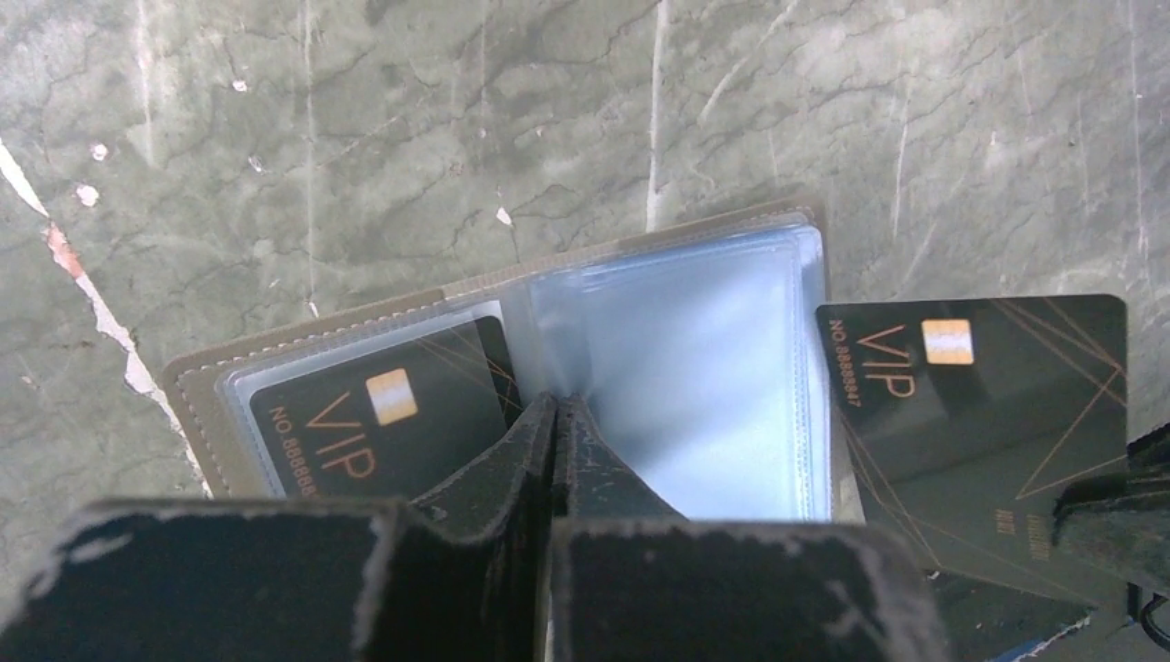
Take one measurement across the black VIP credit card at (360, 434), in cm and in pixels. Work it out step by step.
True size ≈ 5.4 cm
Endpoints: (272, 463), (515, 385)
Apparent size = √((515 - 272)² + (463 - 385)²) = 255 px
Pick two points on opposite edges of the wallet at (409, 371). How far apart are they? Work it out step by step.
True size ≈ 15.6 cm
Endpoints: (164, 379), (821, 358)
Apparent size = √((821 - 164)² + (379 - 358)²) = 657 px
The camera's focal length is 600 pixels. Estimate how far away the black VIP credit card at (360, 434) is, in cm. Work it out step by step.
Distance = focal length · true size / apparent size = 600 · 5.4 / 255 = 12.7 cm
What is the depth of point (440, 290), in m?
0.139
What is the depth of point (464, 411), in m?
0.135
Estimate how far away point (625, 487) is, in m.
0.087
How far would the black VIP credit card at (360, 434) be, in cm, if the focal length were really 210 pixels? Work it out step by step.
Distance = focal length · true size / apparent size = 210 · 5.4 / 255 = 4.4 cm
